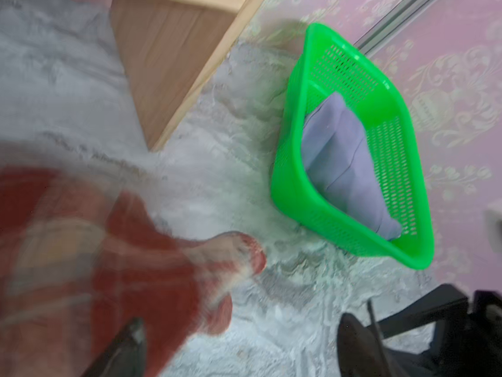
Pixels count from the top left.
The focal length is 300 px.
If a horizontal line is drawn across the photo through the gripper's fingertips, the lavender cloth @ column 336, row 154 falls above it.
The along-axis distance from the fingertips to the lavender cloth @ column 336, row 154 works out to 12 inches.
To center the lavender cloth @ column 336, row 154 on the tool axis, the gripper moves 5 inches to the right and 4 inches down.
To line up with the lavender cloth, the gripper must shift right.
